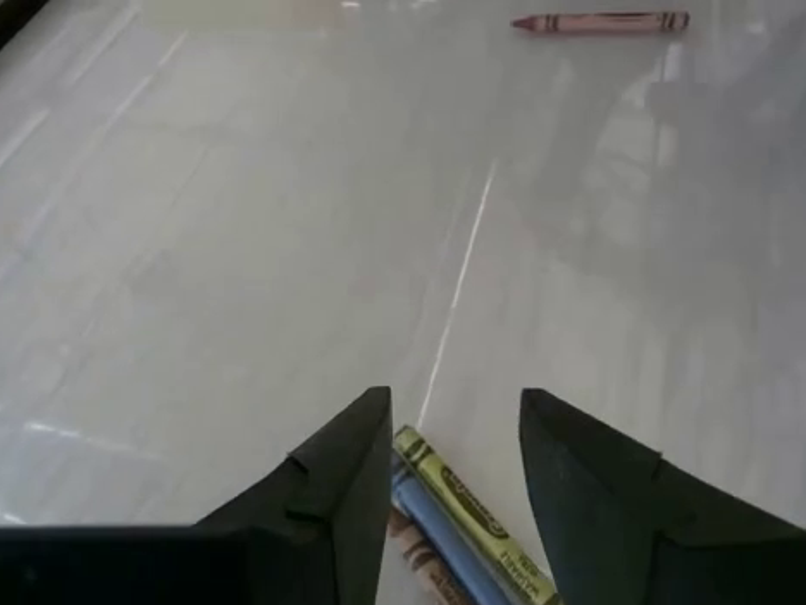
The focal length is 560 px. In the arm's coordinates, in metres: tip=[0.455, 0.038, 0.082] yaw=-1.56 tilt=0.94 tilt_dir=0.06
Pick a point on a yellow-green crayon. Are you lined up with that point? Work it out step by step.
Yellow-green crayon: at (476, 528)
Where the gripper would land if it went straight down: (457, 513)
Offset right in the picture ~ 0.006 m
Offset up in the picture ~ -0.004 m
Picture right, in the arm's axes = (cos(yaw), sin(yaw)) = (cos(-1.56), sin(-1.56)) = (0.011, -1.000)
Picture up, in the arm's axes = (-sin(yaw), cos(yaw)) = (1.000, 0.011)
Move = offset right * picture right + offset up * picture up = 0.006 * (0.011, -1.000) + (-0.004) * (1.000, 0.011) = (-0.004, -0.006) m
Goal = tip + move = (0.455, 0.038) + (-0.004, -0.006) = (0.451, 0.032) m
Length of the move = sqrt((-0.004)**2 + (-0.006)**2) = 0.007 m
Lined up (within 0.02 m)? 0.007 < 0.02, so yes
